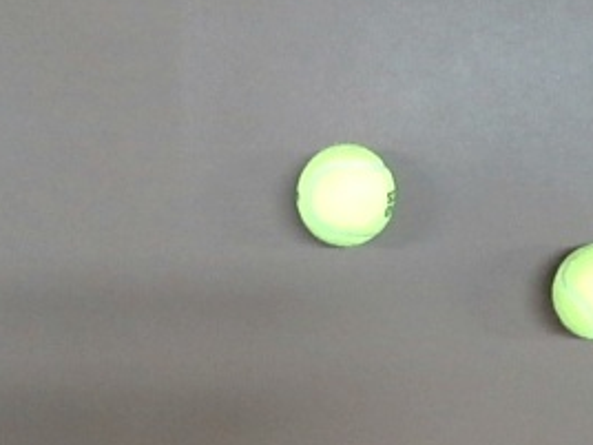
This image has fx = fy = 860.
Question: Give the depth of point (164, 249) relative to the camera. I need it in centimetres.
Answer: 63.5 cm.

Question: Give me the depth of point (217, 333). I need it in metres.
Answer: About 0.636 m.

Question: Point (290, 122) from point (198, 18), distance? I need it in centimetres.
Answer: My estimate is 9.8 cm.

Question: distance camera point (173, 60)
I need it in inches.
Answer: That's 24.6 in.

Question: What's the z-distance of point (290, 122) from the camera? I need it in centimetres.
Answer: It's 62.2 cm away.

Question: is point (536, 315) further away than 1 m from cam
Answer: no

